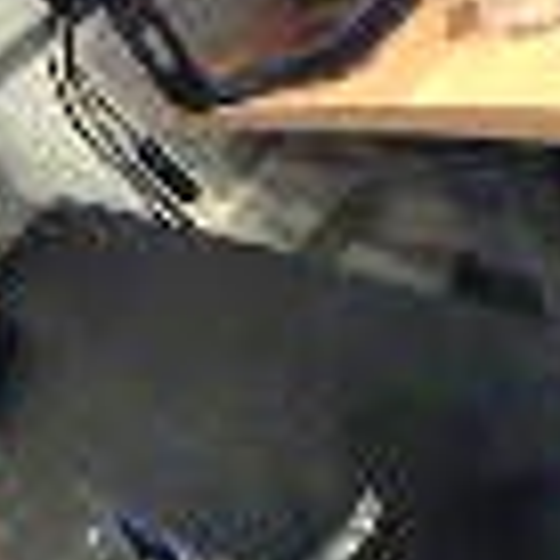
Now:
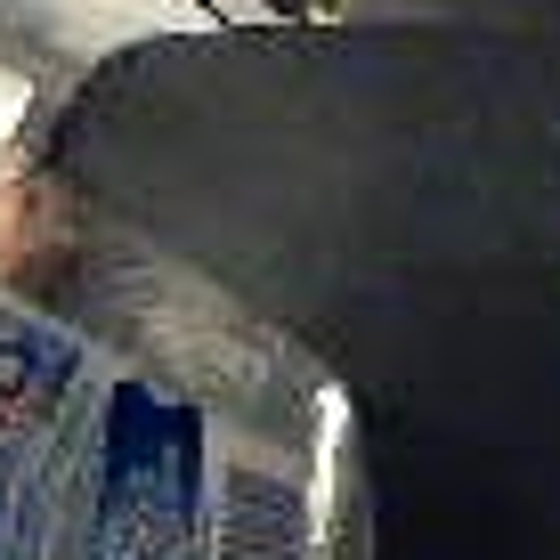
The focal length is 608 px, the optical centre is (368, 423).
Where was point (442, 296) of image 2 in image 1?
[206, 432]
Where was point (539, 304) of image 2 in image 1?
[251, 440]
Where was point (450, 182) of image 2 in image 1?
[228, 359]
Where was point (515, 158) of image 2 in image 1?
[264, 347]
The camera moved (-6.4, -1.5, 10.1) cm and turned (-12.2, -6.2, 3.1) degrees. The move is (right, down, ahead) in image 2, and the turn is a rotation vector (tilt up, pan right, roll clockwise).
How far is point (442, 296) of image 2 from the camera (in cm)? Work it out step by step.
Same point in image 1: (206, 432)
Lens distortion: small
With the camera's turn undone = (206, 432) rotated by (12.2, 6.2, -3.1) degrees = (270, 309)
Disparity in x = 270 - 442 = -172 px
Pixels from centre = 270 - 368 = -98 px
Depth = (focal length * move right - pixels from centre * move ahead) / disparity = (608 * (-6.4) - (-98) * 10.1) / (-172) = (-3891.2 - (-989.8)) / (-172) = -2901.4 / (-172) = 16.9 cm
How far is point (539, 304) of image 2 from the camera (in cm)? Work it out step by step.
Same point in image 1: (251, 440)
Lens distortion: small
With the camera's turn undone = (251, 440) rotated by (12.2, 6.2, -3.1) degrees = (315, 314)
Disparity in x = 315 - 539 = -224 px
Pixels from centre = 315 - 368 = -53 px
Depth = (focal length * move right - pixels from centre * move ahead) / disparity = (608 * (-6.4) - (-53) * 10.1) / (-224) = (-3891.2 - (-535.3)) / (-224) = -3355.9 / (-224) = 15.0 cm
